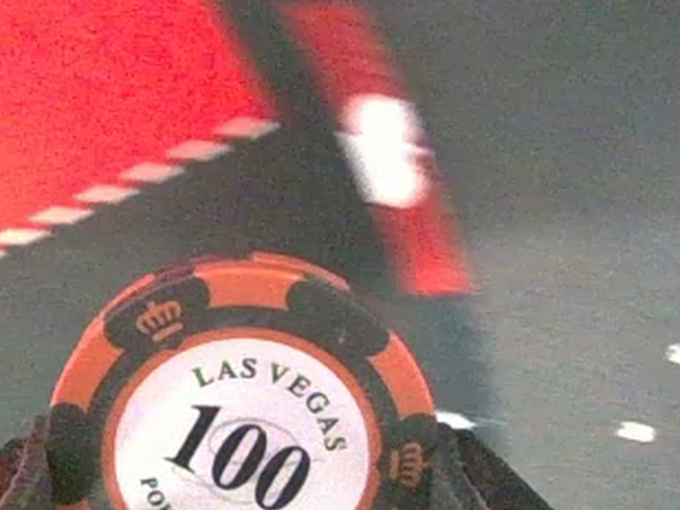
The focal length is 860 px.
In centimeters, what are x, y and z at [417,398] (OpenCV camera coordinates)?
(0.7, 1.4, 8.6)

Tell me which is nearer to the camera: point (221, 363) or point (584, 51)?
point (221, 363)

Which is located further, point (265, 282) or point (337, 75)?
point (337, 75)

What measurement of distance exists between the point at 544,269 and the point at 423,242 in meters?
0.018

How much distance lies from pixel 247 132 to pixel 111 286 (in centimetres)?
3.1

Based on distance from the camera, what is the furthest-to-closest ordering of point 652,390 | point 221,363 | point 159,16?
point 652,390 > point 159,16 > point 221,363

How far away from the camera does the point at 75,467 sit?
8.2 centimetres

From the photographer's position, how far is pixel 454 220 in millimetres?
129

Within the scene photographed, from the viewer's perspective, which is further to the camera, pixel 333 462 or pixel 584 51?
pixel 584 51

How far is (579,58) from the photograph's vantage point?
124 millimetres

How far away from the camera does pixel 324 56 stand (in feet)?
0.393

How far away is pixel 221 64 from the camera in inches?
4.67

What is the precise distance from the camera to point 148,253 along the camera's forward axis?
4.92 inches

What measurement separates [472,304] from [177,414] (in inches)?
2.43

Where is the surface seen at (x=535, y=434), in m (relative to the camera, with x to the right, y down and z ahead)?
(0.029, 0.027, 0.139)

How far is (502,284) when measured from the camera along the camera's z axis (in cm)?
13.2

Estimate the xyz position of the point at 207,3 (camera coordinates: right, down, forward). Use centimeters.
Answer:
(-1.8, -3.5, 11.6)

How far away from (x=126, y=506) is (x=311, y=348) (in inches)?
0.97

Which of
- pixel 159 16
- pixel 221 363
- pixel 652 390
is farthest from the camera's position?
pixel 652 390

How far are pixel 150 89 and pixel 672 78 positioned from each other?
73 millimetres

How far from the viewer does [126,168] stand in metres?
0.121

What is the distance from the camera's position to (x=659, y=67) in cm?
12.6

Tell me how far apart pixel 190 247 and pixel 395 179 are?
31 mm
